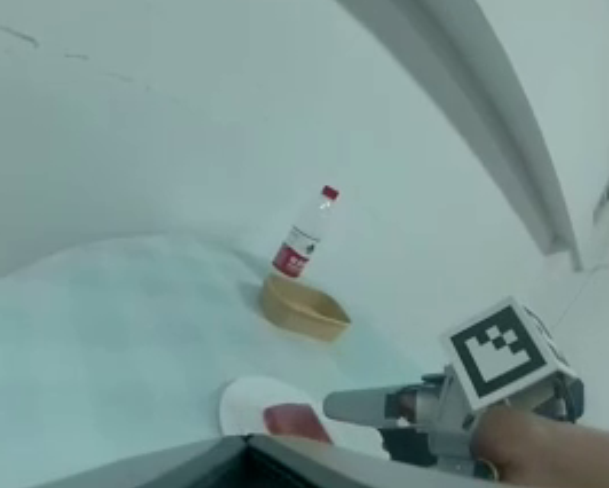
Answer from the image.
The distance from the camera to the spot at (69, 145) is 51 cm.
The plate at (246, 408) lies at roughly 33 cm from the camera.
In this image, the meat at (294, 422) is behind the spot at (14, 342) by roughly 12 cm.
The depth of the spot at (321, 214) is 69 cm.
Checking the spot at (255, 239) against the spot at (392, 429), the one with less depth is the spot at (392, 429).
